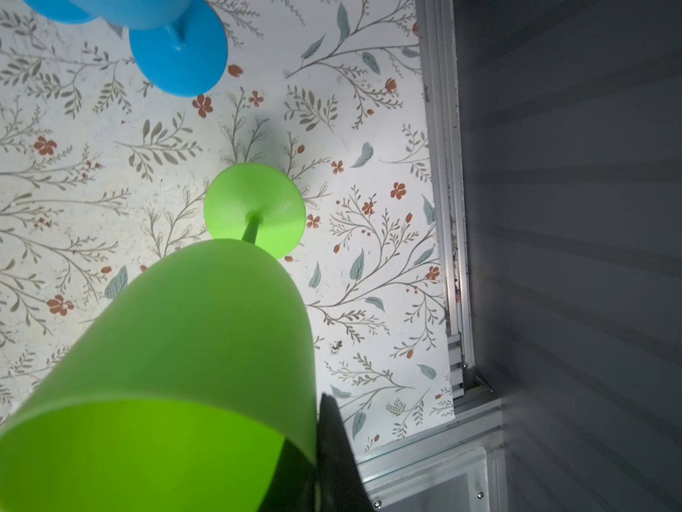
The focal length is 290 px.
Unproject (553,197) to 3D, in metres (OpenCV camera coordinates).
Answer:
(0.185, -0.049, 0.268)

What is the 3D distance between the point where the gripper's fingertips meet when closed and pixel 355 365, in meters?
0.241

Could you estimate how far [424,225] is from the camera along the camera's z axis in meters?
0.315

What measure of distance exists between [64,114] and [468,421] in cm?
52.7

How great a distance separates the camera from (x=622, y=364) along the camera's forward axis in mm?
247

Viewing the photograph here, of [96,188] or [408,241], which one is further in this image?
[408,241]

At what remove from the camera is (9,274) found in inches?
8.61

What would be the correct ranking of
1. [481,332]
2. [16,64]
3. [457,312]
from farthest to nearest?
1. [481,332]
2. [457,312]
3. [16,64]

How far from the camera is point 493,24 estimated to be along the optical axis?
28.3cm

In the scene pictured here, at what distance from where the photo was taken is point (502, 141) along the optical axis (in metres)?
0.305

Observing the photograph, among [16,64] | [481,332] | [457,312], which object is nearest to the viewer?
[16,64]

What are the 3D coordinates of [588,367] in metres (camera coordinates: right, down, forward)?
(0.216, 0.091, 0.275)

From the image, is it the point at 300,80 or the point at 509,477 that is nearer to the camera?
the point at 300,80

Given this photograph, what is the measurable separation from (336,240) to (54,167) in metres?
0.247

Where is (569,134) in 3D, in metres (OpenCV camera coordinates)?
(0.181, -0.091, 0.243)

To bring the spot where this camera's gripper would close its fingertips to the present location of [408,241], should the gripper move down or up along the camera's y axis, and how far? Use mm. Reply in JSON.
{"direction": "up", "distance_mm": 63}

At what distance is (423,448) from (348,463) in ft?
1.225

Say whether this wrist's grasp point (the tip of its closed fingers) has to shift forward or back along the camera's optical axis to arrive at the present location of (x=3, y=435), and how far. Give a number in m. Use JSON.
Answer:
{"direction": "back", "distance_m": 0.036}

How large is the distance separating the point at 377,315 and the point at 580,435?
214 mm

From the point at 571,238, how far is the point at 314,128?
9.47 inches

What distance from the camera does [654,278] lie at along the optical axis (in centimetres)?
21.5

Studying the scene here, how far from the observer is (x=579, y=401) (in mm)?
289

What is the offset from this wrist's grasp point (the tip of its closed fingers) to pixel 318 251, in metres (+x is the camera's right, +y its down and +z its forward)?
(-0.015, -0.053, 0.194)

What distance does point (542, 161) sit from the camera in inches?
10.61

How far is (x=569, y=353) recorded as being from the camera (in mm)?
289

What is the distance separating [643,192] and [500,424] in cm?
32.0
